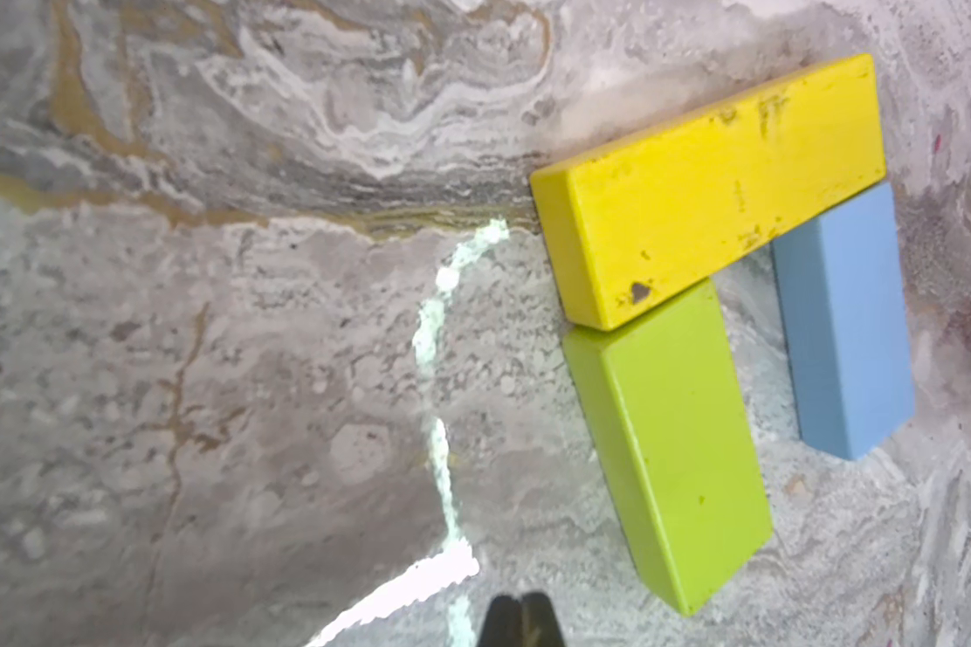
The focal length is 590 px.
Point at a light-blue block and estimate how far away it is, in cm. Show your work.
Location: (843, 318)
Edge pixels: (830, 209), (858, 459)
Size in pixels = √((858 − 830)² + (459 − 209)²) = 252 px
Real size ≈ 6.0 cm
Depth = focal length × real size / size in pixels = 590 × 6.0 / 252 = 14.0 cm
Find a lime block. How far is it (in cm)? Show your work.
Location: (674, 443)
Edge pixels: (605, 478), (750, 430)
Size in pixels = √((750 − 605)² + (478 − 430)²) = 153 px
Real size ≈ 3.3 cm
Depth = focal length × real size / size in pixels = 590 × 3.3 / 153 = 12.7 cm
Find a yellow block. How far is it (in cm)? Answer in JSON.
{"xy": [711, 186], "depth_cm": 11.5}
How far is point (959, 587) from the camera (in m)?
0.21
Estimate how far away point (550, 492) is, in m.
0.12
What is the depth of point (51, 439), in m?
0.08
